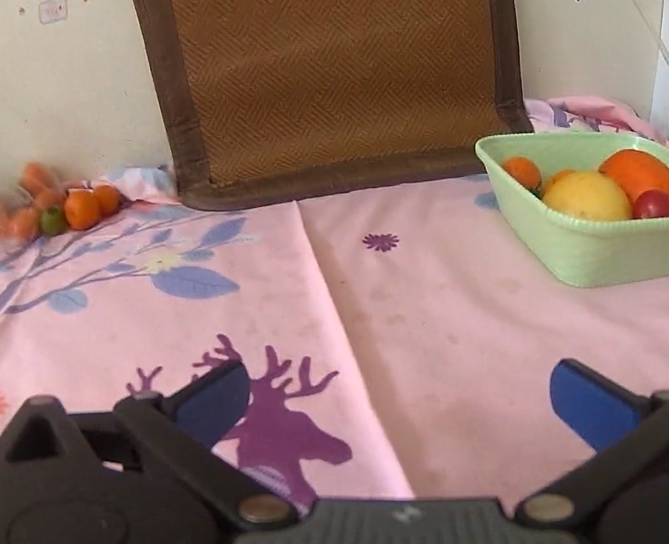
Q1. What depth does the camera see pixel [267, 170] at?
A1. Roughly 46.8 centimeters.

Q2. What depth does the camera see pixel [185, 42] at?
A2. Roughly 41.4 centimeters.

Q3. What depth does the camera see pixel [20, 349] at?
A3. Roughly 25.8 centimeters.

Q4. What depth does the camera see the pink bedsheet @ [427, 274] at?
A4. Roughly 29.1 centimeters.

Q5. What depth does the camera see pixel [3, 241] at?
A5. Roughly 38.6 centimeters.

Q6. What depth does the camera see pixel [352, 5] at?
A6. Roughly 41.5 centimeters.

